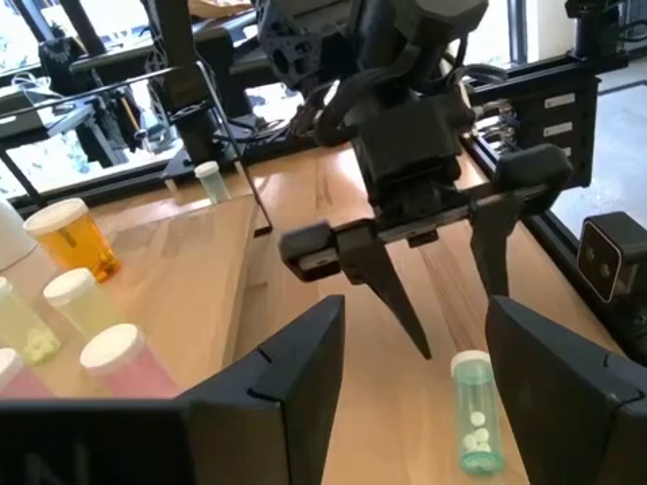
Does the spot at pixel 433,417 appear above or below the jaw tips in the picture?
Below
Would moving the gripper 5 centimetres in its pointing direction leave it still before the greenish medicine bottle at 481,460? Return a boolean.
True
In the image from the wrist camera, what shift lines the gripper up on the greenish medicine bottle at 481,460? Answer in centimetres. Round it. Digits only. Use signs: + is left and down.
(-4, 12)
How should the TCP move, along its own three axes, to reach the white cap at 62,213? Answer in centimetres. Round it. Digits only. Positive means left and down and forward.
(27, 4, 24)
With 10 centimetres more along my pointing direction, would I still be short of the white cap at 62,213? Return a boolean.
True
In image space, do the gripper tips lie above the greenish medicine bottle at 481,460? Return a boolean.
True
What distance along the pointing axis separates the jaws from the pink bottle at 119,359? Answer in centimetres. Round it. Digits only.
8
